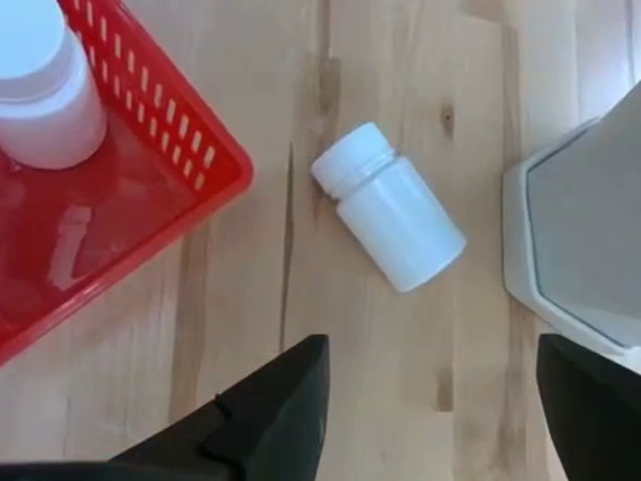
What lateral correction lines the TCP up with the white bottle at column 0, row 42?
Best guess: 12.0 cm left.
Figure out the three-component gripper-frame offset to the red basket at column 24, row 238.
Move the gripper 15.5 cm left, 0.1 cm up and 9.1 cm forward.
How deep is the white bottle at column 0, row 42 relative to the fingertips, in the gripper's pointing direction?
Looks like 5.6 cm.
Given the wrist camera frame, should the end effector be moved up or down to point directly at the white bottle at column 0, row 42?
In the picture, up.
